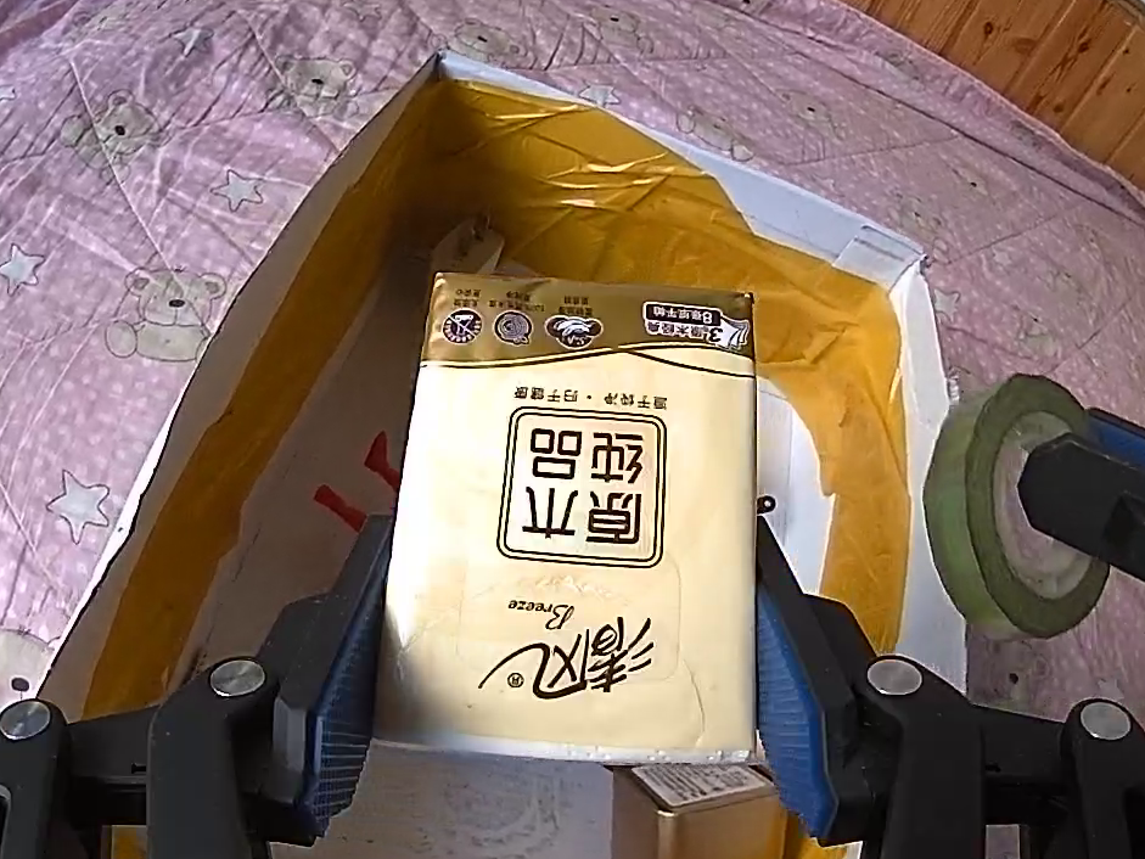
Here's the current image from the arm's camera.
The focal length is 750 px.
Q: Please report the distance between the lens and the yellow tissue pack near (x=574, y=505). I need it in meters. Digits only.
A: 0.102
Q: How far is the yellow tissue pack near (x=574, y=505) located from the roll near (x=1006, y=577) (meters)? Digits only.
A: 0.072
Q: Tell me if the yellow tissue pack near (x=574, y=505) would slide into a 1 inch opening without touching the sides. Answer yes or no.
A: no
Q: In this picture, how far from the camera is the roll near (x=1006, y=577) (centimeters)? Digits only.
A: 10.2
